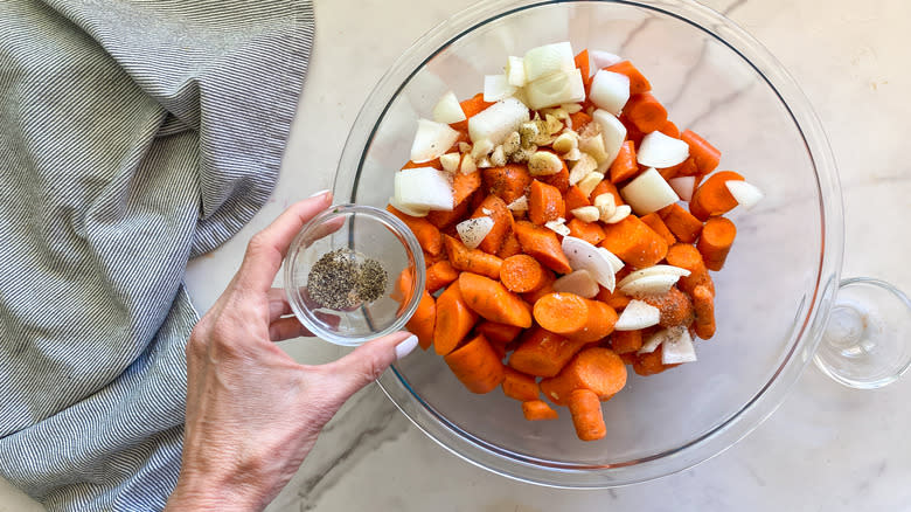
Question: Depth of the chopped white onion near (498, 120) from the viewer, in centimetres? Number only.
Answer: 44.1

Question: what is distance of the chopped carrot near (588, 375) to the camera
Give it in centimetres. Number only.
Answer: 43.8

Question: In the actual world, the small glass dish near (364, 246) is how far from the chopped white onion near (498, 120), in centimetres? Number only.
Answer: 9.7

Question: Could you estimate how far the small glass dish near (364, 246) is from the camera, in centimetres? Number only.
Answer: 47.0

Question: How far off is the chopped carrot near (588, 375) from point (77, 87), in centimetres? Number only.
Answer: 31.8

